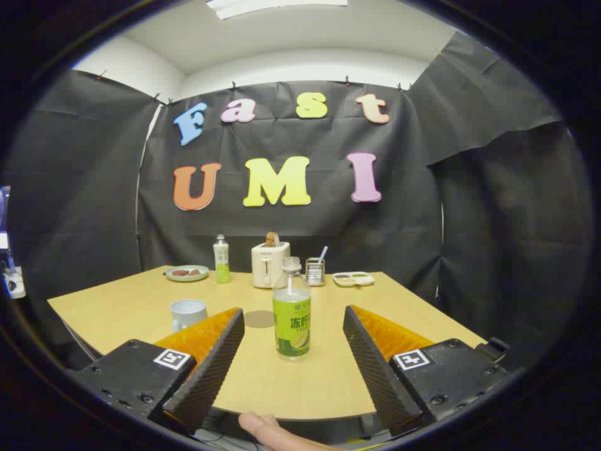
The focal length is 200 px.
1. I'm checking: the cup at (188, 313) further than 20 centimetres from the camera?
yes
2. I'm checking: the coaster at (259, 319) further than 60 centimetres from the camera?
no
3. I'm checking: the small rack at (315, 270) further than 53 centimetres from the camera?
yes
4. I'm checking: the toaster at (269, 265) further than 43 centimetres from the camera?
yes
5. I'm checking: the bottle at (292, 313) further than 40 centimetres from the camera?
no
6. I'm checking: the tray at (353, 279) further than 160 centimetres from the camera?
no
